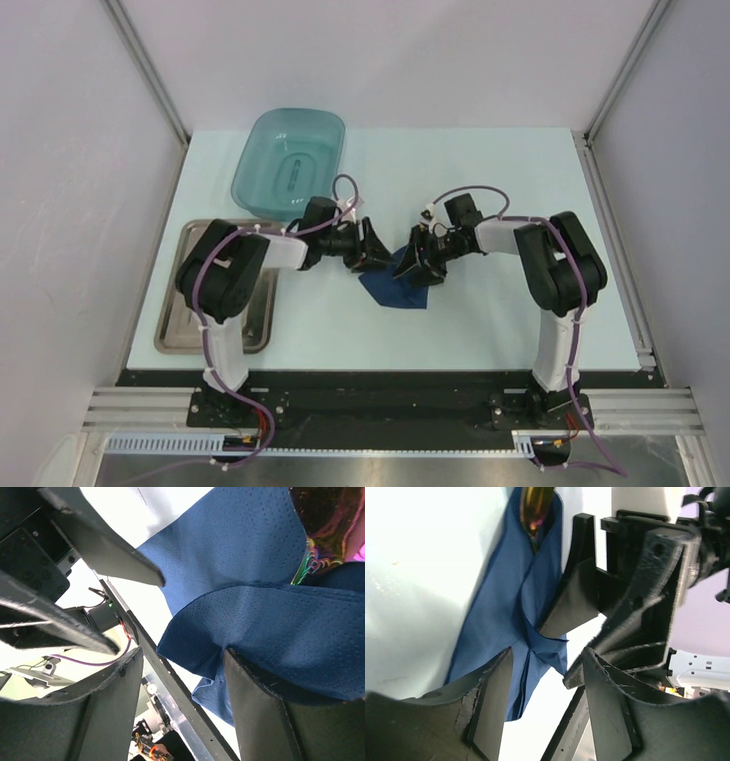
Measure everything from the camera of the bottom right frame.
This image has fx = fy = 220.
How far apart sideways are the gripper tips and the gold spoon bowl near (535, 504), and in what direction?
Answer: 0.3 inches left
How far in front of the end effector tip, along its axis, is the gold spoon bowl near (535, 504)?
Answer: 3.8 inches
